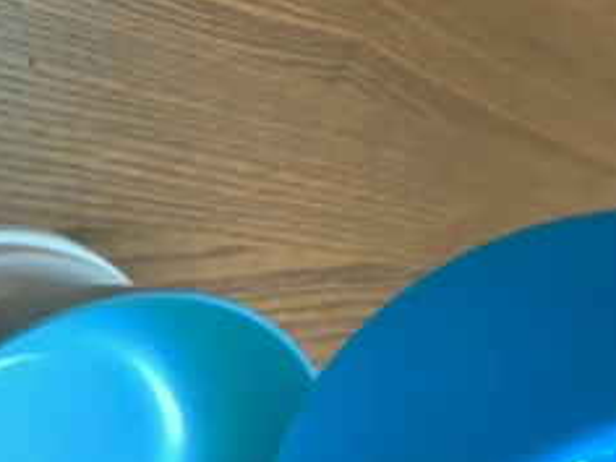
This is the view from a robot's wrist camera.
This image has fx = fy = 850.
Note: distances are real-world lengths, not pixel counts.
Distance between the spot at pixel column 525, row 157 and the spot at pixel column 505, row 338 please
Close to 44.2 centimetres.

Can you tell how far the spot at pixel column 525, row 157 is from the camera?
That's 50.7 centimetres.

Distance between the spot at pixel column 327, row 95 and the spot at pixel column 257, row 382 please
They're about 16.0 centimetres apart.

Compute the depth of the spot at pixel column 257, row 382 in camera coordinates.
27.9 centimetres.

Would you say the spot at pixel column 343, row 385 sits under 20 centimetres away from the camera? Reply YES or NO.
YES

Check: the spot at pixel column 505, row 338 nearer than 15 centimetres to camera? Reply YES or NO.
YES

